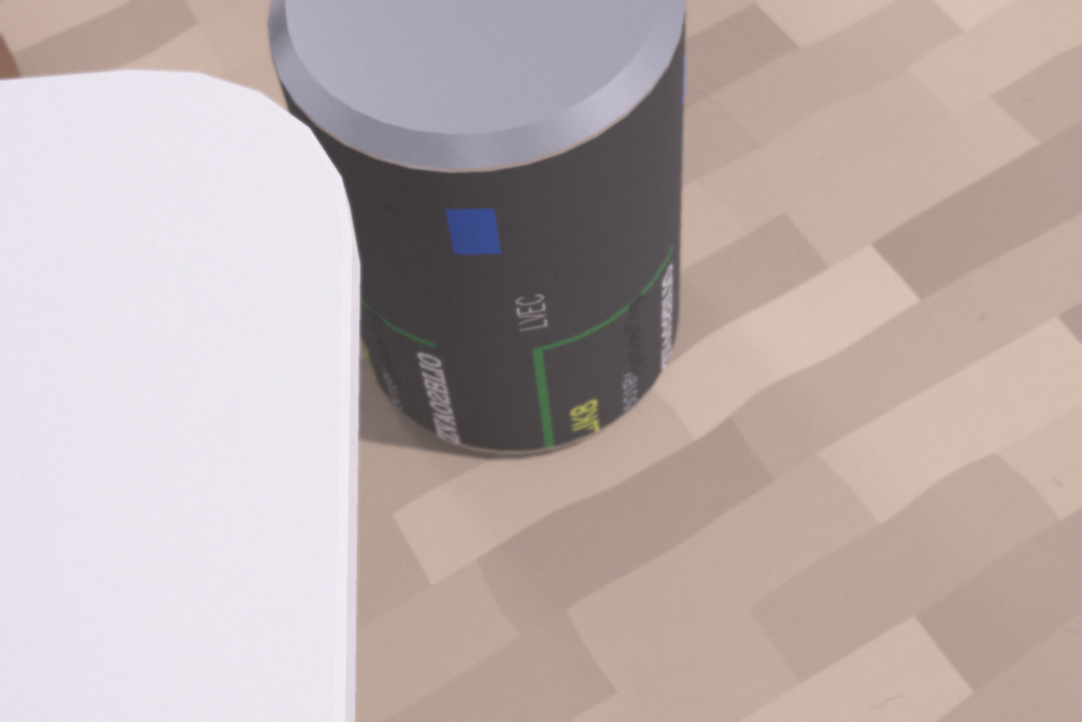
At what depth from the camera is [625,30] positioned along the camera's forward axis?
0.264 meters

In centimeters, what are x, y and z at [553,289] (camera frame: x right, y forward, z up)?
(0.2, 29.0, 1.3)

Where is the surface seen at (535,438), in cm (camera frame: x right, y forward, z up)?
(-0.1, 33.8, -1.7)

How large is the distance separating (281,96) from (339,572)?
25.8cm

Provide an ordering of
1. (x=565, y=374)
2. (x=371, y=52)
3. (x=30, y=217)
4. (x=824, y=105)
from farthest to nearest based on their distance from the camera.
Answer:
(x=824, y=105), (x=565, y=374), (x=371, y=52), (x=30, y=217)

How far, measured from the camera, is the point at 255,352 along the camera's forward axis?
0.184 metres

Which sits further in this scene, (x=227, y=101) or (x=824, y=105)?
(x=824, y=105)

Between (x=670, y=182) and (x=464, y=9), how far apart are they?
54mm

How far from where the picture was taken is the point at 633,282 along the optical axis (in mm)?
305

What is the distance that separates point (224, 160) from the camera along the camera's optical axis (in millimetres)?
199

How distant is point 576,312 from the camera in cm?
30.0

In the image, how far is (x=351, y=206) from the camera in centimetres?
28.0

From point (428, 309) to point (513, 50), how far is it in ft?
0.188

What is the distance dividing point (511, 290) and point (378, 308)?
1.37 inches

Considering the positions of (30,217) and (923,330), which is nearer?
(30,217)

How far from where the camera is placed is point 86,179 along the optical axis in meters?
0.199

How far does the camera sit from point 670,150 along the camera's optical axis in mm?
288

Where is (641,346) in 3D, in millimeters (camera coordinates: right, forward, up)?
(21, 329, 3)

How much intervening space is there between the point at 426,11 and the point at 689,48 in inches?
5.90

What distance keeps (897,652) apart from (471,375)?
104 mm

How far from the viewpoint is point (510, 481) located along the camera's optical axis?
0.345 meters

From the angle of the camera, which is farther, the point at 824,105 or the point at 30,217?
the point at 824,105

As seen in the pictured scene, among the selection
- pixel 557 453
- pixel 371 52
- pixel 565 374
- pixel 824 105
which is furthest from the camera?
pixel 824 105
